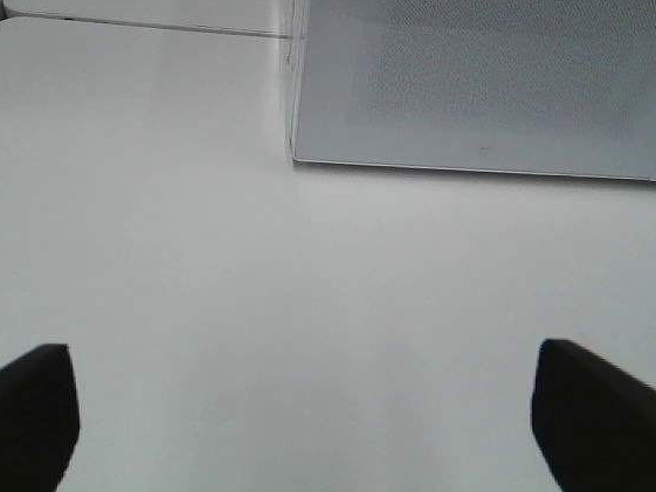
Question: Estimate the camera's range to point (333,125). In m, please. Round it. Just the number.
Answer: 0.49

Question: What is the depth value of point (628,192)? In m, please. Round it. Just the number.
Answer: 0.55

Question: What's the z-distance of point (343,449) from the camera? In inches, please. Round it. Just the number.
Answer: 14

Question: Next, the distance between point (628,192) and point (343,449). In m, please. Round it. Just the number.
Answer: 0.38

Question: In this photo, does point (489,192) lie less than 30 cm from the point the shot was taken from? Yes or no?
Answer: no

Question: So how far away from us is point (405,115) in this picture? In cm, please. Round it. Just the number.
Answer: 48

